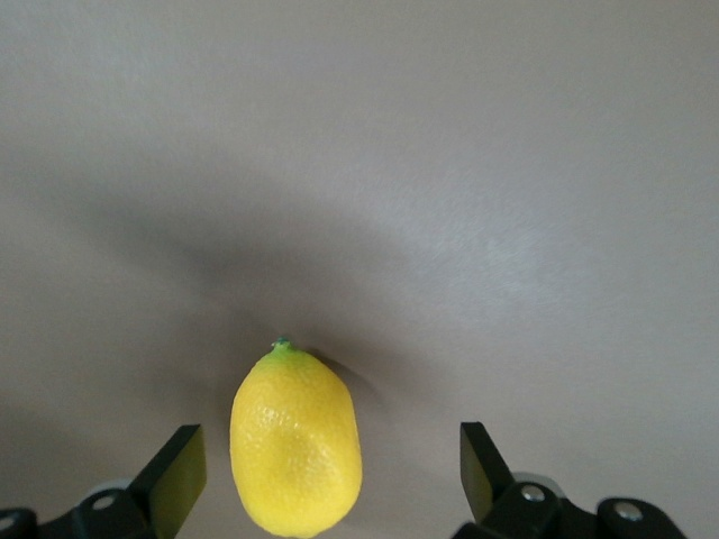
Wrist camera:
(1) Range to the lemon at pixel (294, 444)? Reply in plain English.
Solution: The scene depth at the lemon at pixel (294, 444) is 18.2 centimetres.
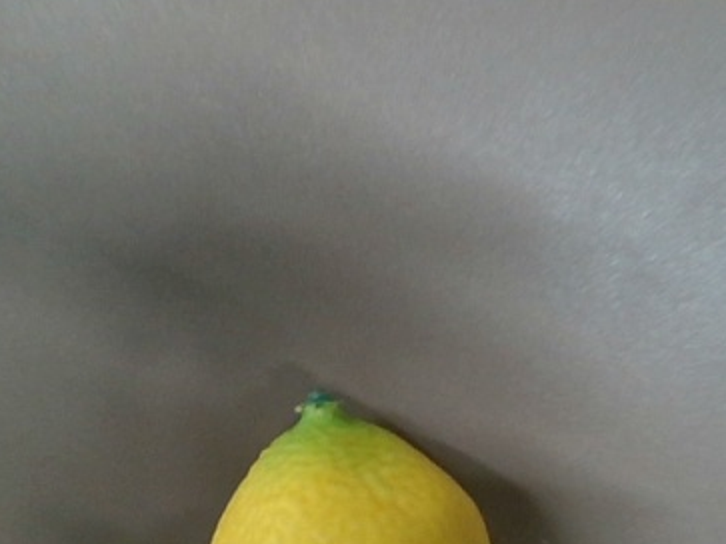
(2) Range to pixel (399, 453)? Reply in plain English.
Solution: The scene depth at pixel (399, 453) is 15.7 centimetres.
